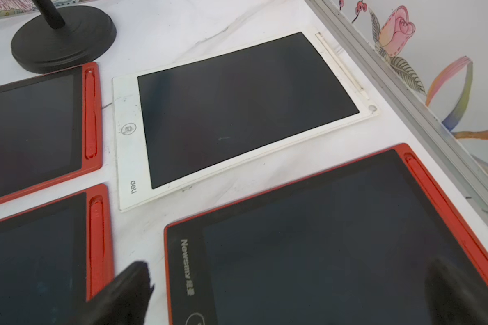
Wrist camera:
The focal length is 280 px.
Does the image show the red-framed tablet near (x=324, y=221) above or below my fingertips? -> The red-framed tablet near (x=324, y=221) appears above the fingertips in the image.
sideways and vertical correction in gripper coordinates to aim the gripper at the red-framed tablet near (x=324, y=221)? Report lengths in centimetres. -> It's 3.1 centimetres right and 7.5 centimetres down in the gripper's frame.
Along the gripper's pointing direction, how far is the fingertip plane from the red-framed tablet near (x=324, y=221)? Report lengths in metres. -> Looks like 0.103 metres.
